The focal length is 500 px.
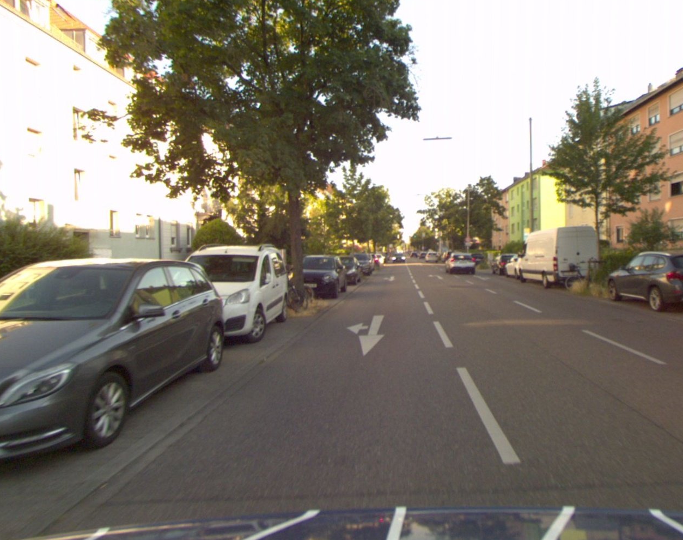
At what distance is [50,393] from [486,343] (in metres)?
6.31

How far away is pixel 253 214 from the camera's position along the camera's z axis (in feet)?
124

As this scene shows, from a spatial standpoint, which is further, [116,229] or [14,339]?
[116,229]

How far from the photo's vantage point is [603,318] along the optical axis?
1109 cm

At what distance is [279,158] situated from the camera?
10.6 metres

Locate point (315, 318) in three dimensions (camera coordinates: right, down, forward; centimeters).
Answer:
(-59, 126, 1325)

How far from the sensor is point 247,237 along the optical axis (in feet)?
127

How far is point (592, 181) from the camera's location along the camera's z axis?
16.1m

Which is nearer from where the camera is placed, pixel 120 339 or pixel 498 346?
pixel 120 339

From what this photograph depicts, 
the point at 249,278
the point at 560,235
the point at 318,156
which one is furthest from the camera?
the point at 560,235

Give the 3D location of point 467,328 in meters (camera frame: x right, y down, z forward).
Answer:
(2.64, 1.20, 10.01)

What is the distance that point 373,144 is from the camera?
46.6ft

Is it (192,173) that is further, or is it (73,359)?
(192,173)

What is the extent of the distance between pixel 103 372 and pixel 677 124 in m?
36.7

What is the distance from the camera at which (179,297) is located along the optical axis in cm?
641

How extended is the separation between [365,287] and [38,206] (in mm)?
14082

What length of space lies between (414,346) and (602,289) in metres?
10.9

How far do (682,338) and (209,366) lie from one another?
8194 mm

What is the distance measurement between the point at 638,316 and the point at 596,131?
7.48 metres

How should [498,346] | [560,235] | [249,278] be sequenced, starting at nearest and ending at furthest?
[498,346] < [249,278] < [560,235]

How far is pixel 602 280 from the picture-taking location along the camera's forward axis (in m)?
16.9

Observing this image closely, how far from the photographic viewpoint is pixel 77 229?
2371cm

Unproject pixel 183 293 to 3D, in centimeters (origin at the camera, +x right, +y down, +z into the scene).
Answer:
(-191, 29, 647)
